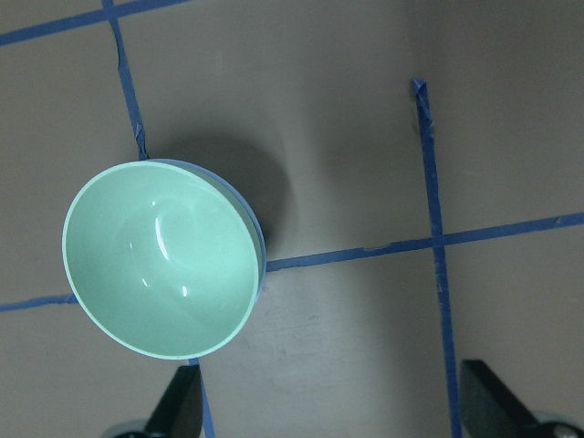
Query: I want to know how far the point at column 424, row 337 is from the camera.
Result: around 0.400 m
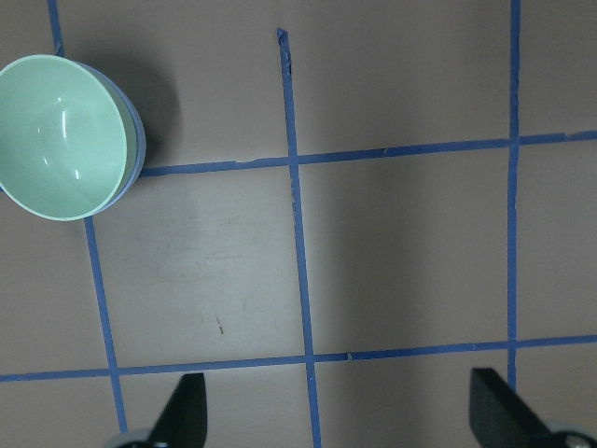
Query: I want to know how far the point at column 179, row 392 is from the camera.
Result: around 0.131 m
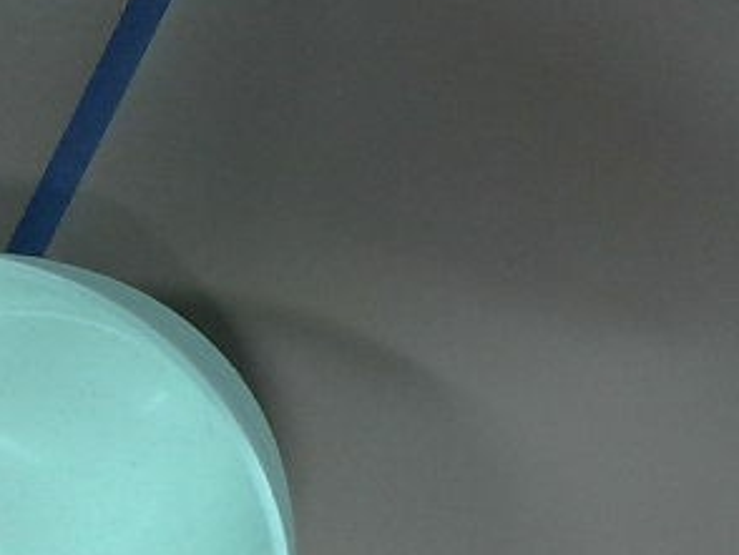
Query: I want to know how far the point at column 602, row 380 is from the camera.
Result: around 0.299 m
